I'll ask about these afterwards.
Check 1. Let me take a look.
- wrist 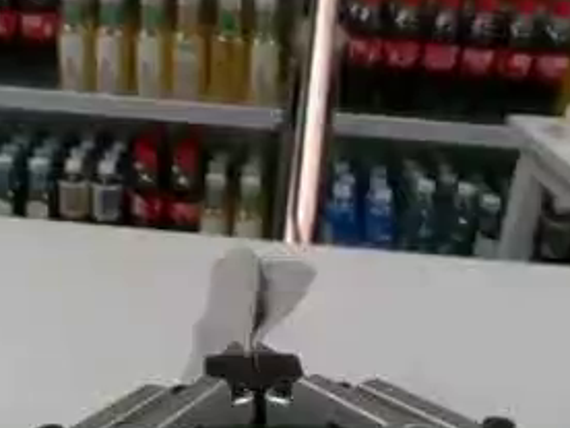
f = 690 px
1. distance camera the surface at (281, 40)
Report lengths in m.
1.29 meters
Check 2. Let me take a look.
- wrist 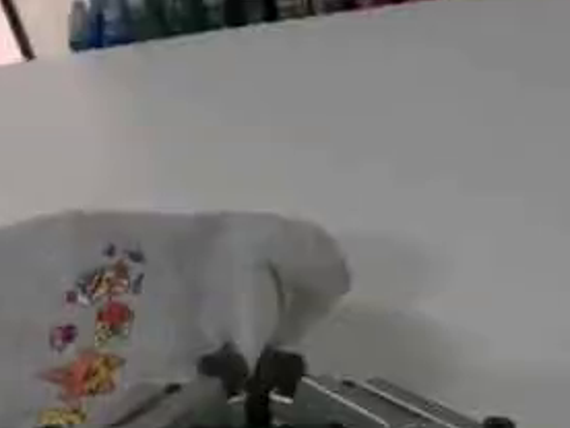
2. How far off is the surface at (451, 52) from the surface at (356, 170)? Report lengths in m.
0.13 meters
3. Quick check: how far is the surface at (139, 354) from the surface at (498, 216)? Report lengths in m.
0.17 meters
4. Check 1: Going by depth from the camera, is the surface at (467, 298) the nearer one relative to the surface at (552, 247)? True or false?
true
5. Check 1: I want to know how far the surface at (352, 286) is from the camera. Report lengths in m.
0.54 meters
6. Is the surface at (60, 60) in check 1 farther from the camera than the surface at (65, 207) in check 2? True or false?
true
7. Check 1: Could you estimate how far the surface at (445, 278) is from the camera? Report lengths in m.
0.57 meters
